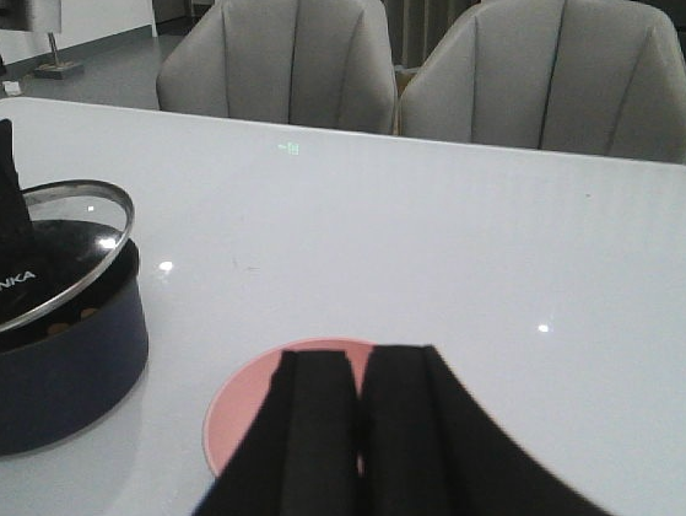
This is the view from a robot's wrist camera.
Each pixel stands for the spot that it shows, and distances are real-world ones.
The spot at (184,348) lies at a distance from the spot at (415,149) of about 49 cm.
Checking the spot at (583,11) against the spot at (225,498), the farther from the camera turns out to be the spot at (583,11).
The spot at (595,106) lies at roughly 103 cm from the camera.
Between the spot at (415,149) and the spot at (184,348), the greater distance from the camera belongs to the spot at (415,149).
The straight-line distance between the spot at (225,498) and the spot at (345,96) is 112 cm.
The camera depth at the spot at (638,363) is 47 cm.
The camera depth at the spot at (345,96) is 115 cm.
